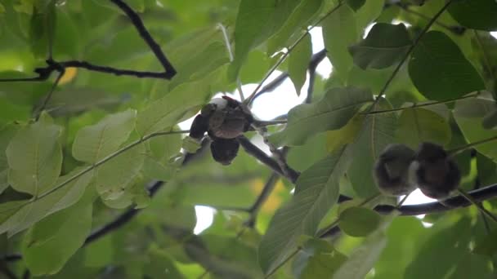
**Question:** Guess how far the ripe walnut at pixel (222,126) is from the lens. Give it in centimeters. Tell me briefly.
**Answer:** Roughly 83.6 centimetres from the viewpoint.

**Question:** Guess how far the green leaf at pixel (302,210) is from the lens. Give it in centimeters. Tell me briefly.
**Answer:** Roughly 82.5 centimetres from the viewpoint.

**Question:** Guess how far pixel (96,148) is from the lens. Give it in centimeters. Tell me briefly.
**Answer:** Roughly 83.3 centimetres from the viewpoint.

